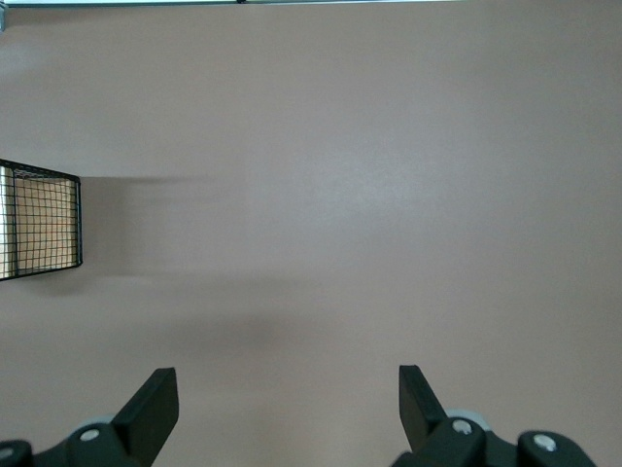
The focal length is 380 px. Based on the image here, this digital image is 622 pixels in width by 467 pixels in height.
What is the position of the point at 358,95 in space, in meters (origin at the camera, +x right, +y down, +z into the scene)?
(0.078, -0.242, 0.652)

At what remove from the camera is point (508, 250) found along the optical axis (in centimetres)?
66.0

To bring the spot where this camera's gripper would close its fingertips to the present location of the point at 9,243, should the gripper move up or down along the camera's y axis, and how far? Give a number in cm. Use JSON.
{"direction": "up", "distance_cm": 4.8}

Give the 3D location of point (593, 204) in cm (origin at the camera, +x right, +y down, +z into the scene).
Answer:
(49.4, -5.3, 65.7)

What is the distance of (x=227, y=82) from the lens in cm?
65.1

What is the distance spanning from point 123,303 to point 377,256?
457 mm

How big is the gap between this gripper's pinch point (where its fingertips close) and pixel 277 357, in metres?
0.530

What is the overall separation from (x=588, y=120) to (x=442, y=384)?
53.2 centimetres

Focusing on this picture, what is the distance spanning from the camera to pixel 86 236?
25.99 inches

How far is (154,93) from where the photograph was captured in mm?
652

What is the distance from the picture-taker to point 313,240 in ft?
2.165

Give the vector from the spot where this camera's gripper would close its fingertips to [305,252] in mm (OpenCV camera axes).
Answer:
(-3, -29, 497)

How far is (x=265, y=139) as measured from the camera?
654 millimetres

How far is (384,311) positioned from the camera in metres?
0.664

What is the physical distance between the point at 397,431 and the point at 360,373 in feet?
0.419

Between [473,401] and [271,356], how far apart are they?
371mm

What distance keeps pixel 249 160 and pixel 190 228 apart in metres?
0.157

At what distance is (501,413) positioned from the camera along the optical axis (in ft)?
2.198

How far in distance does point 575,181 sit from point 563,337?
27.7 cm

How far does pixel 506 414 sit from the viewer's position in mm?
670

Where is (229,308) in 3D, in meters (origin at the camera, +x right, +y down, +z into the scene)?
(-0.148, 0.130, 0.664)

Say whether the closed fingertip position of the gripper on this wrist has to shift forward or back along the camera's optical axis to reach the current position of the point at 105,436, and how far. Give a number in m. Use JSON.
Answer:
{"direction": "back", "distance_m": 0.061}
